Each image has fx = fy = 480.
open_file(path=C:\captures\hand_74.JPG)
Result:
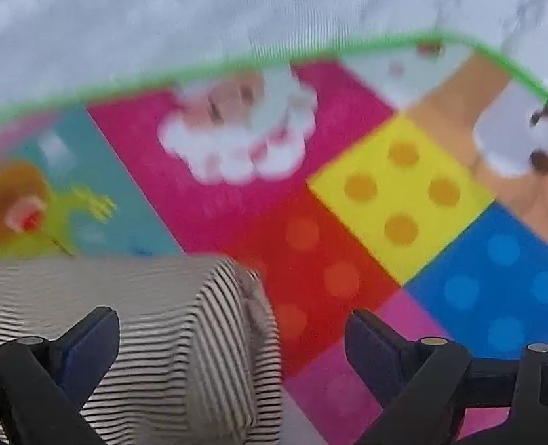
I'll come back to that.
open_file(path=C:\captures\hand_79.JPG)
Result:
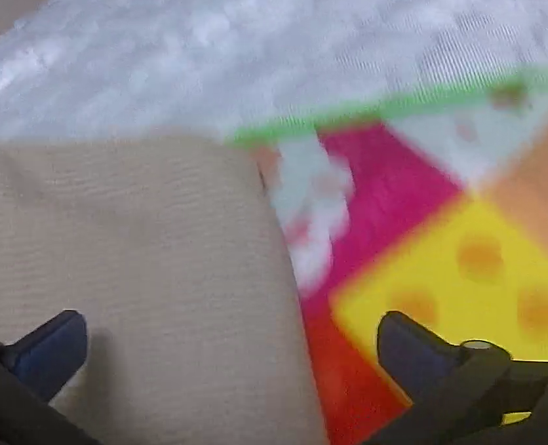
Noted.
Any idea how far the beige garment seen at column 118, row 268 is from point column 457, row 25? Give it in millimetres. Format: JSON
{"result_mm": 317}
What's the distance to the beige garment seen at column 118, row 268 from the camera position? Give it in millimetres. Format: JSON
{"result_mm": 161}
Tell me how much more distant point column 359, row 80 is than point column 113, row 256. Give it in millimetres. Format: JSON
{"result_mm": 160}
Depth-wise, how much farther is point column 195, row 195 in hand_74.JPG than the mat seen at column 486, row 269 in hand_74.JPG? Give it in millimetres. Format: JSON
{"result_mm": 55}
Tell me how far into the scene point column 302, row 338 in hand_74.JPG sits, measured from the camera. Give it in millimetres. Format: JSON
{"result_mm": 288}
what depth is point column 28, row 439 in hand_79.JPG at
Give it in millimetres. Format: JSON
{"result_mm": 59}
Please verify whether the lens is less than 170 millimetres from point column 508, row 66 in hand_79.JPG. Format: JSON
{"result": false}
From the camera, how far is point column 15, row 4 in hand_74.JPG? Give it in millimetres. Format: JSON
{"result_mm": 524}
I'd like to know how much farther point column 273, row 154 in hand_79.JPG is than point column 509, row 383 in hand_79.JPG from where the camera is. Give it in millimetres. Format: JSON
{"result_mm": 204}
